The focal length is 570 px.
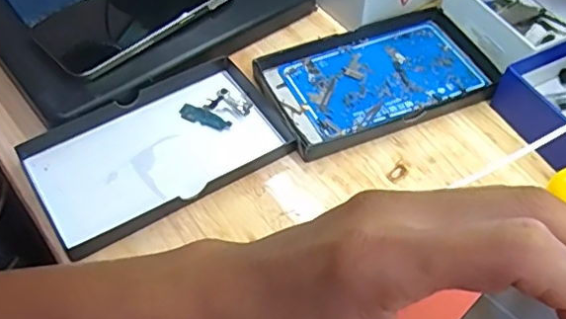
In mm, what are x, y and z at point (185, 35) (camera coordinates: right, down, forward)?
(-80, -101, 473)

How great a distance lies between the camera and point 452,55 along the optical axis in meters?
0.482

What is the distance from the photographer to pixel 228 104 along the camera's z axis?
1.484 feet

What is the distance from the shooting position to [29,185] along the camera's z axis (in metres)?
0.410

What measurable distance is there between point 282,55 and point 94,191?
0.610ft

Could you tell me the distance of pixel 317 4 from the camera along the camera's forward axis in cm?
52.6

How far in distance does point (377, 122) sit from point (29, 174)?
0.848 feet

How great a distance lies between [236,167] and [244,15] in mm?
155

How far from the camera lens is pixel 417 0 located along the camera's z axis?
518mm

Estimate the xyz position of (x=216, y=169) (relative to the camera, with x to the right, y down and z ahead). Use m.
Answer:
(-0.046, 0.007, 0.396)

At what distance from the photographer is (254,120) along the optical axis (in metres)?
0.434

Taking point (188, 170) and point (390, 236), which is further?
point (188, 170)

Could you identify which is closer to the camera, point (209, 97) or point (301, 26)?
point (209, 97)

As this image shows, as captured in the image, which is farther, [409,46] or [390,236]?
[409,46]

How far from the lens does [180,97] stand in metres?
0.455

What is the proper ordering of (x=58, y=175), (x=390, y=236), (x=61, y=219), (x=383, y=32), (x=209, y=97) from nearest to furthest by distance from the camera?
(x=390, y=236) < (x=61, y=219) < (x=58, y=175) < (x=209, y=97) < (x=383, y=32)

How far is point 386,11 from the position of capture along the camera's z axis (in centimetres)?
50.0

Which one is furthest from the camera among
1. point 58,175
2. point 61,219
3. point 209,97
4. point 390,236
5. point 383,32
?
point 383,32

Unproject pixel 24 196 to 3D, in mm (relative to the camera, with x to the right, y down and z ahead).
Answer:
(-184, 26, 403)

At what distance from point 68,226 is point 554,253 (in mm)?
301

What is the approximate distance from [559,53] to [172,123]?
0.304 metres

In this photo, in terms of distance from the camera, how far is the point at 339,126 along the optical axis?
427 millimetres

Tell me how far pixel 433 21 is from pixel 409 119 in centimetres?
12.2
